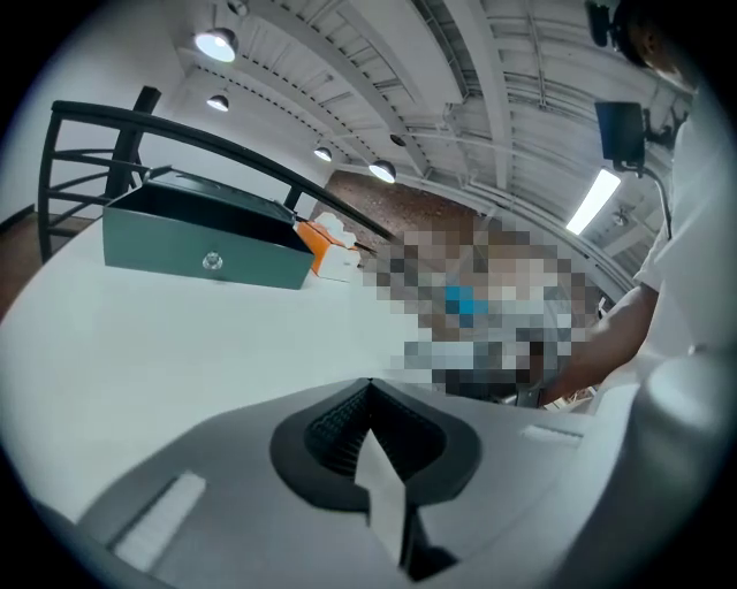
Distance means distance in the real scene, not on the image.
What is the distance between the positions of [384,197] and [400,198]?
45.8cm

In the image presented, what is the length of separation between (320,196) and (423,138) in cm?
307.4

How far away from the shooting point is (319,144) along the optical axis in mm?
4125

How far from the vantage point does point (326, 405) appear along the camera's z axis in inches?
2.77

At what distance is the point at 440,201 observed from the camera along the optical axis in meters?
3.275

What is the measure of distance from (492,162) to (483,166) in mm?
242

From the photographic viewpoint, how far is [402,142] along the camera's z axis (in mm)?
2234

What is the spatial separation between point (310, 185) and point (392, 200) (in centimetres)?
349.6

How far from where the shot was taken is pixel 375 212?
410.2 cm

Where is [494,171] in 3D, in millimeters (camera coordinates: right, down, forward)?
(2142, -2095, 2207)

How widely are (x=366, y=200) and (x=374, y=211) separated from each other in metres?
0.458

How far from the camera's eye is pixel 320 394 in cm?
8.1

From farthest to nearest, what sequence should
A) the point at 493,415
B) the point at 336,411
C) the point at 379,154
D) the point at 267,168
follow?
the point at 379,154, the point at 267,168, the point at 336,411, the point at 493,415

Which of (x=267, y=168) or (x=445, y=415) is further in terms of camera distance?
(x=267, y=168)

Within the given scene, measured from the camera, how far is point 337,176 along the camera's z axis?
16.188 feet

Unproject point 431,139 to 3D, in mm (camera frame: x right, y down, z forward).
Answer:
(1140, -2837, 2447)

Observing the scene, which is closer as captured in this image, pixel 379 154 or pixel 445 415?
pixel 445 415

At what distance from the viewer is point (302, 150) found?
4032mm

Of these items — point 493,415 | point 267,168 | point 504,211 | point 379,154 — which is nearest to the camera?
point 493,415

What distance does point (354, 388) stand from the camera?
0.093 meters

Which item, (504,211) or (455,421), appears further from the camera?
(504,211)

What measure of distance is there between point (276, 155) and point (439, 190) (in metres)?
4.387

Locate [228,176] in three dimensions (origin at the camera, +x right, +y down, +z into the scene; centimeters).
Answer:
(-348.5, -294.4, 311.6)
